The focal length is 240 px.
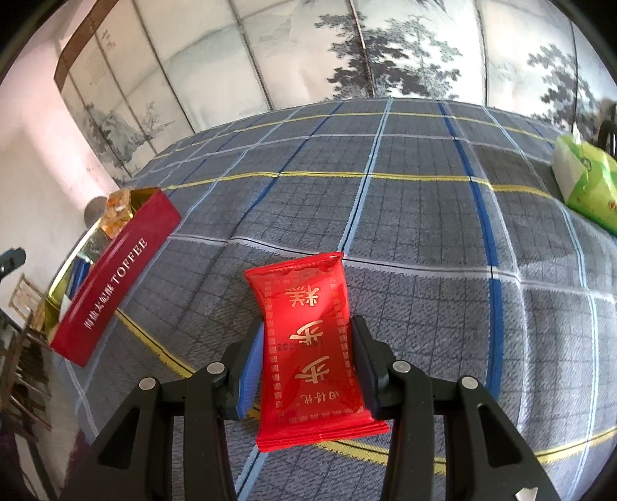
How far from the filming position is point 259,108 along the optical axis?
96.0 centimetres

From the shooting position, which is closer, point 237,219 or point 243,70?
point 237,219

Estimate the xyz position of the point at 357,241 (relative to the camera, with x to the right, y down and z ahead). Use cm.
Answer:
(3.5, -1.5, 16.8)

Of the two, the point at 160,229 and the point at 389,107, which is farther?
the point at 389,107

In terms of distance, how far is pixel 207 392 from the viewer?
63mm

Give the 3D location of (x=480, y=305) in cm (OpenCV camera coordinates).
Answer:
(10.0, 2.5, 11.0)

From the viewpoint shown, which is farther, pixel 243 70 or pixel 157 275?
pixel 243 70

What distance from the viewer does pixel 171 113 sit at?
1.01 meters

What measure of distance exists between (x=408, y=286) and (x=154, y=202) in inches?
10.40

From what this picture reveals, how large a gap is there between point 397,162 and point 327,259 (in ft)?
0.51

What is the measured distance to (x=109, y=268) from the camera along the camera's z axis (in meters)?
0.18

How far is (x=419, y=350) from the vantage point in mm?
108

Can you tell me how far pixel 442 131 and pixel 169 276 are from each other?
0.38 meters

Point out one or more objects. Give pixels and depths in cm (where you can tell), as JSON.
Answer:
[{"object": "checked tablecloth", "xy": [424, 231], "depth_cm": 15.6}, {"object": "red packet", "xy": [309, 347], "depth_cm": 10.6}, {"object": "green tissue pack", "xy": [586, 181]}]

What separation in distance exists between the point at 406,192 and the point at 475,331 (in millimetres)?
130

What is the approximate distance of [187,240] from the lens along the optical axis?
0.23 metres

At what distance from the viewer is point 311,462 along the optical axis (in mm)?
85

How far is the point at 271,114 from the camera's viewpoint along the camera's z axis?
49.9 centimetres
